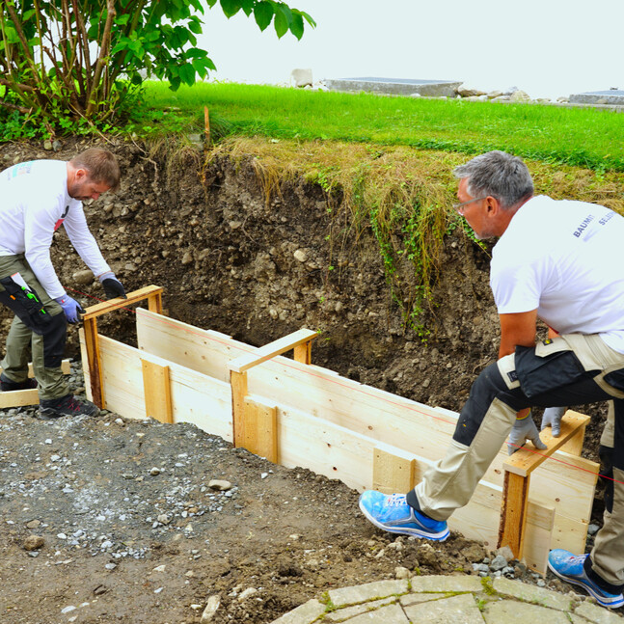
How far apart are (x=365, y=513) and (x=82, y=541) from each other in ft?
4.50

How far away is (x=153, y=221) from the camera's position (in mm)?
5558

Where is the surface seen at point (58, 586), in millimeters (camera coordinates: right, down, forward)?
(-1086, 1177, 2662)

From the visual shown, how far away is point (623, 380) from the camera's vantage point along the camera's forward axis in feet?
8.01

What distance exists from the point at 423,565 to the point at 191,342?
105 inches

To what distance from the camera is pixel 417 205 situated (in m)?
4.34

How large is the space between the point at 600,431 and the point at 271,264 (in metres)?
2.72

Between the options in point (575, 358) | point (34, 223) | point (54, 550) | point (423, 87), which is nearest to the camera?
point (575, 358)

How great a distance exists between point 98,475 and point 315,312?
83.3 inches

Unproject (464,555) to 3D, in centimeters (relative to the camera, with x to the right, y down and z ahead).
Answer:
(70, 111, 286)

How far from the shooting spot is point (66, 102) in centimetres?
573

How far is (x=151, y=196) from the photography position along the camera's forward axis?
5.54 m

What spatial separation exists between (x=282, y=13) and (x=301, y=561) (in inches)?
186

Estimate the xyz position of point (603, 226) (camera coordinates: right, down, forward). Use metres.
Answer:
(1.15, -0.34, 2.48)

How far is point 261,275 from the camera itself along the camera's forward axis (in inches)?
206

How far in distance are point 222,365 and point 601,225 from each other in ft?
9.69

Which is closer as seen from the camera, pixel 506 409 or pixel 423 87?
pixel 506 409

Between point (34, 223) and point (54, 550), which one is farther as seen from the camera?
point (34, 223)

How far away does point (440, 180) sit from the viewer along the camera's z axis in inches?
174

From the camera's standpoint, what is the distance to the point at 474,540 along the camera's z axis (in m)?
3.05

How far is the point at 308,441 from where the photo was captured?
3619mm

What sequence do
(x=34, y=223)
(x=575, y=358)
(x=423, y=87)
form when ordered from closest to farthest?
(x=575, y=358), (x=34, y=223), (x=423, y=87)

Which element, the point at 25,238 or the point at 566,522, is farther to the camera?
the point at 25,238
